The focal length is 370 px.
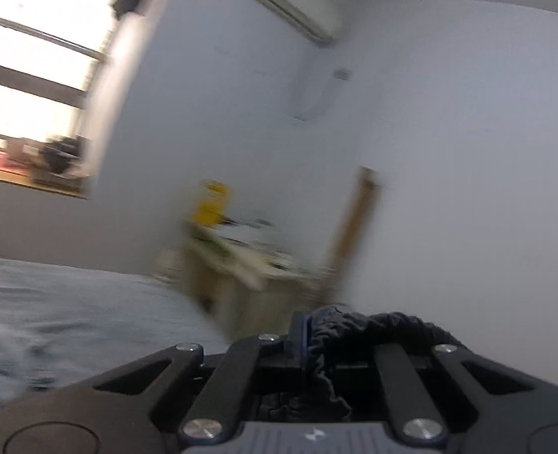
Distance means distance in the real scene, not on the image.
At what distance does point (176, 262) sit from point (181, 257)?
5.4cm

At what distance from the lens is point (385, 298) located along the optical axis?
2.043 meters

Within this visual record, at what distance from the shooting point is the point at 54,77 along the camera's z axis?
7.864ft

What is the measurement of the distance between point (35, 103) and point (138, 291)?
190.4 centimetres

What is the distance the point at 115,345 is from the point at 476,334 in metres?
1.629

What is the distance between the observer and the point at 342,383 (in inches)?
3.76

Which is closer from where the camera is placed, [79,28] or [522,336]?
[522,336]

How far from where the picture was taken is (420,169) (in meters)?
2.032

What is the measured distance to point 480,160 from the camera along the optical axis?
1.784 m

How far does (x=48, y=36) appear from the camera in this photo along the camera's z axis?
7.282 ft

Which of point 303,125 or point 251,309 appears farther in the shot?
point 303,125

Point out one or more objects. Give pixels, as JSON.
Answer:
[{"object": "dark garment", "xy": [390, 326]}]

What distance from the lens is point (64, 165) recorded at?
2.302m

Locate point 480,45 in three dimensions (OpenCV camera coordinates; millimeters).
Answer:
(1196, -1116, 1852)

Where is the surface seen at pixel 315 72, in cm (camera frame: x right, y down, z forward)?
(27.5, -122.7, 279.8)

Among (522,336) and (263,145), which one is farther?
(263,145)

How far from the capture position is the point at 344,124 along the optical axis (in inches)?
98.56

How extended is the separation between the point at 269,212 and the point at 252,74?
1.041 m
